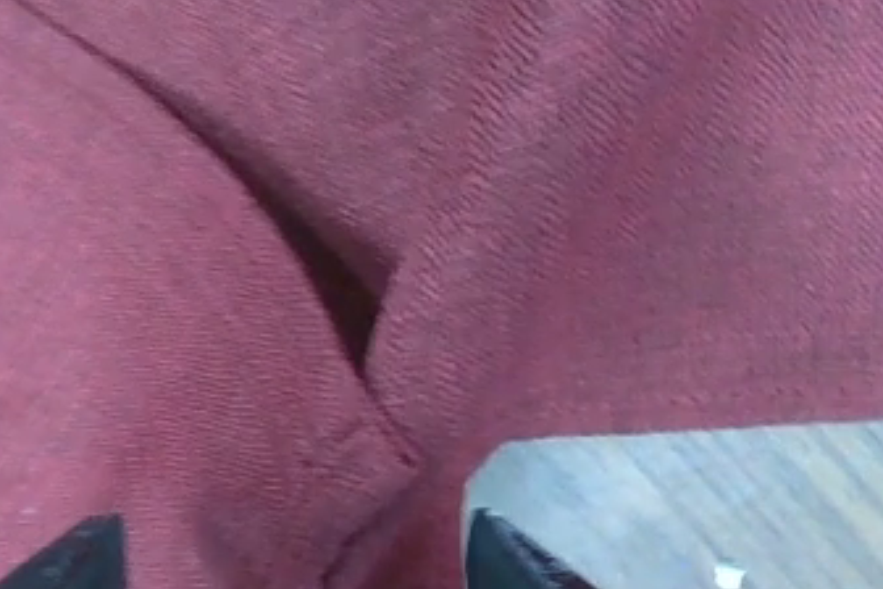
Taken left-right from the claw, the cloth at column 214, row 145 is located 1.4cm left.
